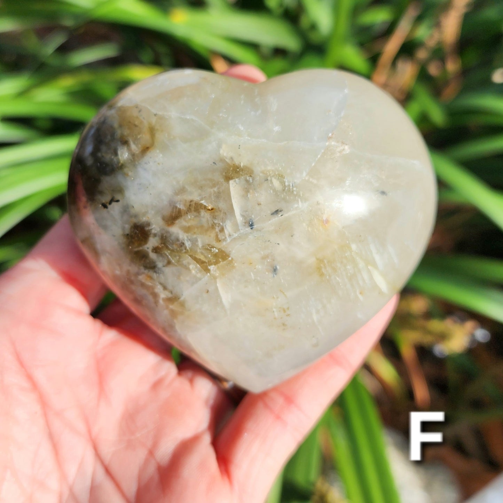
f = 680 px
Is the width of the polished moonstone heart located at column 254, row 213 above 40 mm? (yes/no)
Yes
